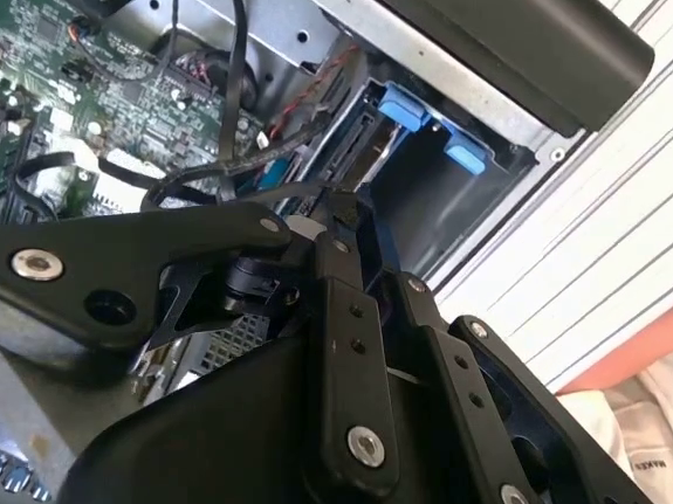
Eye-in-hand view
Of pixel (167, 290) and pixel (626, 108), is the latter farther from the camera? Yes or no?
Yes.
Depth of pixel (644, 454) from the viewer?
22.1 inches.
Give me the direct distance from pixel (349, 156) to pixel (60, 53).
9.0 inches.
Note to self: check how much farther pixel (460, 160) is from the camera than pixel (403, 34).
1.3 inches.
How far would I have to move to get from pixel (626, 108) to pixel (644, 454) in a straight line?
17.9 inches.
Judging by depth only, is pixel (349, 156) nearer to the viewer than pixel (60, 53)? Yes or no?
Yes.
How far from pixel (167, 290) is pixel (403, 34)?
4.2 inches.
